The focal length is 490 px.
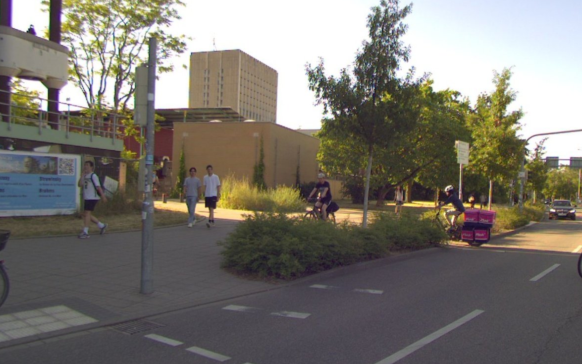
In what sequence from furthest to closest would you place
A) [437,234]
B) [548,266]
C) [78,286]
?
[437,234] → [548,266] → [78,286]

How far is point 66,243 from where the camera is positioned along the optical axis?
10.7 metres

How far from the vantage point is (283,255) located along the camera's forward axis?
8.08 metres

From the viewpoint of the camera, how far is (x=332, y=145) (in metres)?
31.3

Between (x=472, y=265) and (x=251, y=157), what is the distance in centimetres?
2762

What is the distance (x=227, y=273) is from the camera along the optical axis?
8.45m

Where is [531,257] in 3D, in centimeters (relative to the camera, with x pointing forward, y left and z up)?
(1179, -597, -179)

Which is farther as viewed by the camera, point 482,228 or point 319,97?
point 482,228

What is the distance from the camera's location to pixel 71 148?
16.6 m

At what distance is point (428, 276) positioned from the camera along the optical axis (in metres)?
8.77

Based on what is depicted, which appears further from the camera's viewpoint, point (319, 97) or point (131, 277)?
point (319, 97)

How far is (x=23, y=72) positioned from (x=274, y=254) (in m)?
18.2

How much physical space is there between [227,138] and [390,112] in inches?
1042

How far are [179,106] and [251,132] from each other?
19.5 meters

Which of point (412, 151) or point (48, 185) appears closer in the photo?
point (48, 185)

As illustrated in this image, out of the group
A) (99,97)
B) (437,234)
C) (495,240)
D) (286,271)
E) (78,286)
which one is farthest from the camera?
(99,97)

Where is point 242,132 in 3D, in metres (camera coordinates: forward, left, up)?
(37.06, 3.54, 3.54)

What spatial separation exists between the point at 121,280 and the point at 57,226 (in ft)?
19.9

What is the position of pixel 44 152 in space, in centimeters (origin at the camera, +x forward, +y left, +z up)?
(1458, 702, 80)

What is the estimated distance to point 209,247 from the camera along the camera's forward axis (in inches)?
443

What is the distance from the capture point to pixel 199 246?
37.5 ft

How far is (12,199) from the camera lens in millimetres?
13939

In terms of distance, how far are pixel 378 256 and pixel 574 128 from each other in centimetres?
2297
